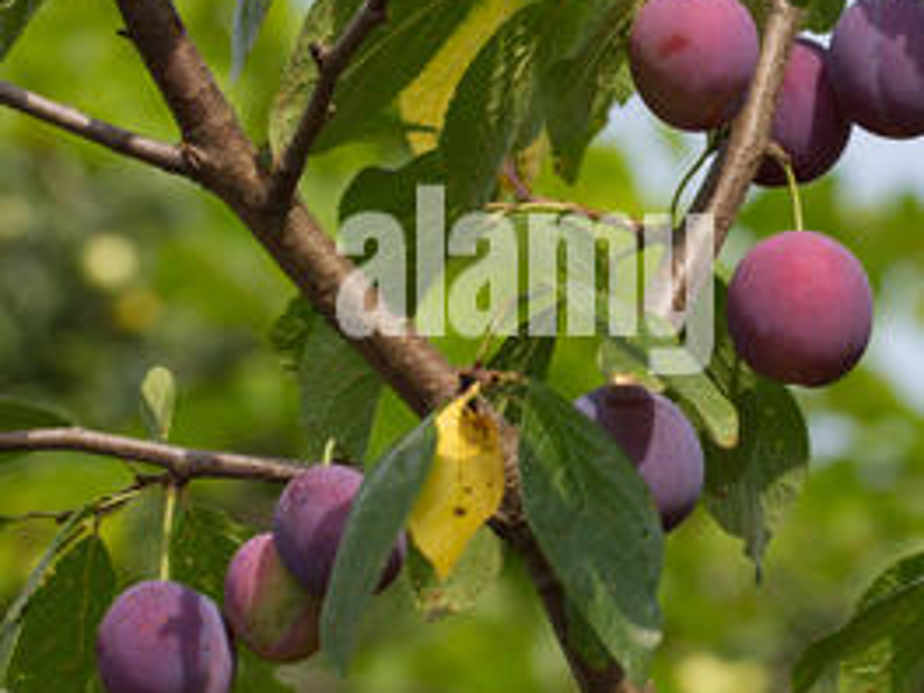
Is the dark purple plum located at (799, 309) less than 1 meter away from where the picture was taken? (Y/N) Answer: Y
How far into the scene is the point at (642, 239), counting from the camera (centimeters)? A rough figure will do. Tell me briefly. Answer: Looking through the camera, the point at (642, 239) is about 85 centimeters away.
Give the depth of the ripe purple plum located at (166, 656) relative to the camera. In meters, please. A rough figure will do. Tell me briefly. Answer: Looking through the camera, the ripe purple plum located at (166, 656) is about 0.85 meters away.
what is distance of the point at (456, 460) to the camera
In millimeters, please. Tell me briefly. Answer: In camera coordinates, the point at (456, 460) has a depth of 769 millimeters.
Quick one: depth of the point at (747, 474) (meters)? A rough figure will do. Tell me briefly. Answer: From the lens, the point at (747, 474) is about 0.91 meters away.
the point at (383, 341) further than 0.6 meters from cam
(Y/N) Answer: Y
